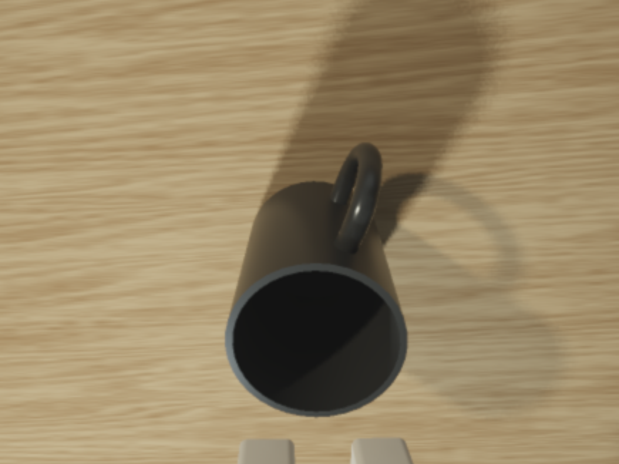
**Question:** Could you estimate how far the mug at (318, 315) is from the camera?
**Answer:** 294 millimetres

**Question:** How far is point (239, 329) from me, looking through this camera?
**Answer:** 231 millimetres

**Question:** Find the depth of point (288, 286).
**Answer:** 310 millimetres

**Question:** Measure how far the mug at (318, 315) and point (541, 333) are from each other.
**Answer:** 138 millimetres

**Question:** Checking: how far is point (57, 330) from my camera right now?
**Answer:** 327 millimetres

